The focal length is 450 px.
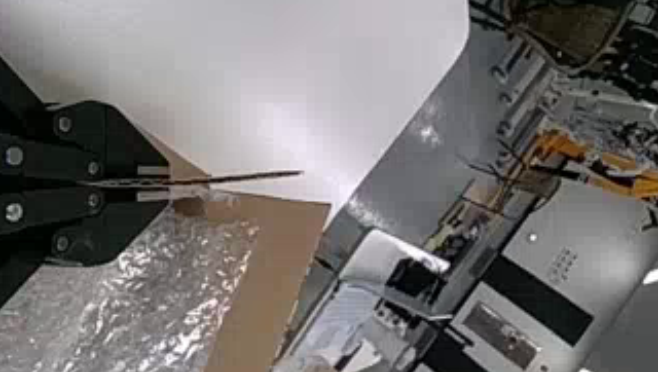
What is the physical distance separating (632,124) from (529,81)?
86.6cm

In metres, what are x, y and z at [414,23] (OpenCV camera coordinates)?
(0.098, -0.186, 0.504)

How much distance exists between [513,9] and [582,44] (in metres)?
0.382

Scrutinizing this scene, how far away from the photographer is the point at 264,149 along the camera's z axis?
1.447 ft

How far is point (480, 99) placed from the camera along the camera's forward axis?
3.389 meters

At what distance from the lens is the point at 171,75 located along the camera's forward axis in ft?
1.065

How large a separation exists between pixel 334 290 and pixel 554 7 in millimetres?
1514

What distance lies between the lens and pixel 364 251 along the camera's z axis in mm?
1140

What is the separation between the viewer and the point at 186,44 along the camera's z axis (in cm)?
31.9

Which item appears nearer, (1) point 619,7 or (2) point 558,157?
(1) point 619,7

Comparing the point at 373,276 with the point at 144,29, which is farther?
the point at 373,276

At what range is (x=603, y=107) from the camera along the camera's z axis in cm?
432.7

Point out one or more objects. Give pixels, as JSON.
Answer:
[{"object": "bubble wrap", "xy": [105, 329]}]

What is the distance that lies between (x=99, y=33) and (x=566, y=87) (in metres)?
4.664

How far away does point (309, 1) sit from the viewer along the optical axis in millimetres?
377

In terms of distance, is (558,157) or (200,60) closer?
(200,60)

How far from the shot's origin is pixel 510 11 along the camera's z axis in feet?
5.385

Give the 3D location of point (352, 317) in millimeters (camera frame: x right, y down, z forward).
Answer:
(71, 394, 1331)
